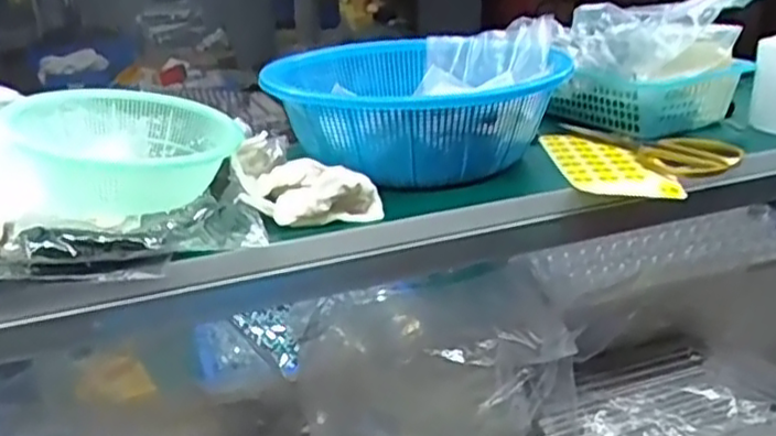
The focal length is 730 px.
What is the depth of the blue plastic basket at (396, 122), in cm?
69.2
